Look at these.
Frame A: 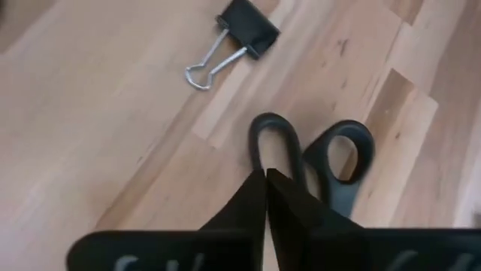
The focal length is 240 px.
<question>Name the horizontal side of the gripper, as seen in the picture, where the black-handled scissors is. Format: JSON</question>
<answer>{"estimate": "right"}</answer>
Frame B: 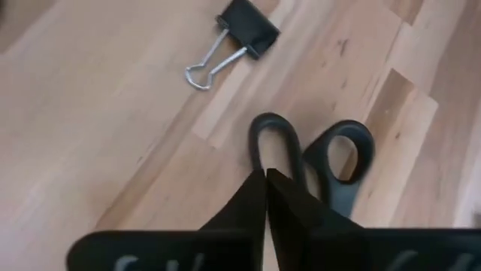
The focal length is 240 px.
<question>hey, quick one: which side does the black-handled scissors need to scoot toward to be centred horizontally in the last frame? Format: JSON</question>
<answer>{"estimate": "left"}</answer>
